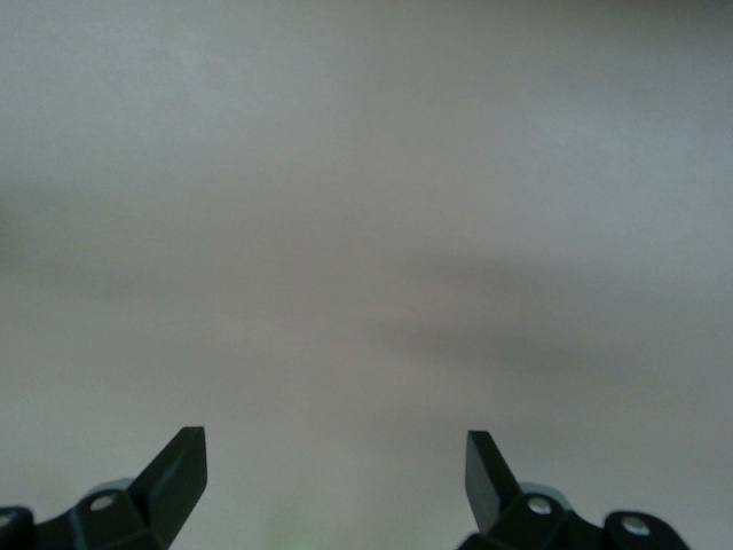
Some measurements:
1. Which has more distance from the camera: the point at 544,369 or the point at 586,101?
point at 544,369
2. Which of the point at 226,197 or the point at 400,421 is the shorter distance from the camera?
point at 226,197
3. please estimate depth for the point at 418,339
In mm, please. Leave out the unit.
567
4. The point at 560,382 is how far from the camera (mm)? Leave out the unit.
591
